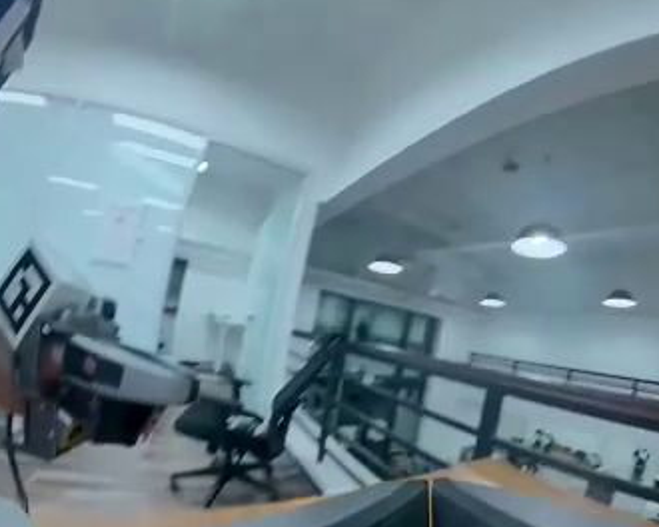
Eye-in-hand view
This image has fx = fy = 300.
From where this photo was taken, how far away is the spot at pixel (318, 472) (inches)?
Around 67.4 in
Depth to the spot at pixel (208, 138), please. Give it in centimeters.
Around 262.6 cm
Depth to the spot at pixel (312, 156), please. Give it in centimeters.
Around 291.1 cm
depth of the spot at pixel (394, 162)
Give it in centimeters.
Around 192.1 cm
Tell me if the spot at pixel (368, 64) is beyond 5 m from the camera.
No
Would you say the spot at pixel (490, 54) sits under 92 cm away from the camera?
No
